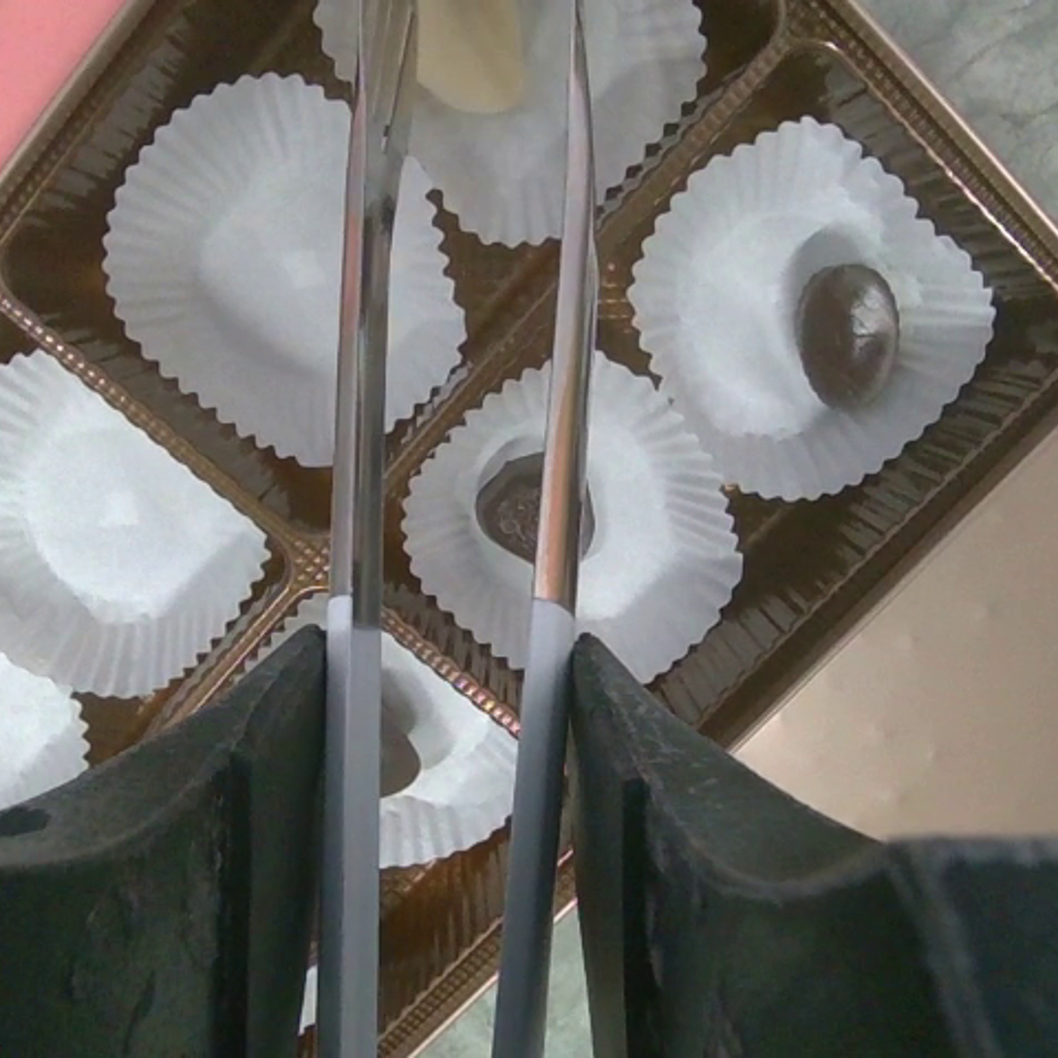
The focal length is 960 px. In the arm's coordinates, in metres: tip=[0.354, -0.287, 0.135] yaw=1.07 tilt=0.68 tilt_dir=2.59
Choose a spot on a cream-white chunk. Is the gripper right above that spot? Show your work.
Cream-white chunk: at (472, 51)
Where the gripper would land: (454, 523)
Gap right in the image ≈ 0.005 m
Gap up in the image ≈ 0.112 m
Image right, in the arm's axes = (cos(yaw), sin(yaw)) = (cos(1.07), sin(1.07)) = (0.480, 0.877)
Image up, in the arm's axes = (-sin(yaw), cos(yaw)) = (-0.877, 0.480)
Move = gap right × image right + gap up × image up = 0.005 × (0.480, 0.877) + 0.112 × (-0.877, 0.480) = (-0.096, 0.058) m
Goal = tip + move = (0.354, -0.287) + (-0.096, 0.058) = (0.258, -0.229) m
Distance to move = √((-0.096)² + 0.058²) = 0.112 m
Lined up (within 0.02 m)? 0.112 ≥ 0.02, so no
